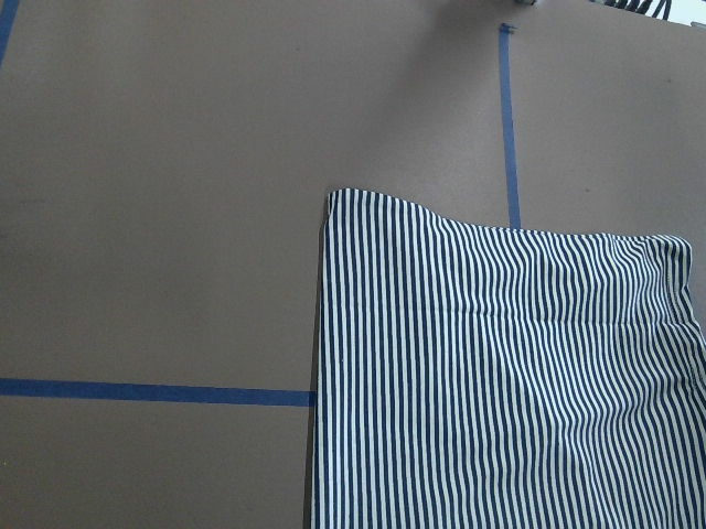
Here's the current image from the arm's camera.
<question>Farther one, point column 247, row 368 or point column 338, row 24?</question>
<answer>Point column 338, row 24.</answer>
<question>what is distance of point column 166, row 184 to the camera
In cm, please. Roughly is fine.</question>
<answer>36 centimeters.</answer>
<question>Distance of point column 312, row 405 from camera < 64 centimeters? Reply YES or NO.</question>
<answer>YES.</answer>
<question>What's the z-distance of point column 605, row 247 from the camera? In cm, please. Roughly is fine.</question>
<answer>43 centimeters.</answer>
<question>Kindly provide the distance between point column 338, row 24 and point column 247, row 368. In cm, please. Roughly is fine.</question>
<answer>30 centimeters.</answer>
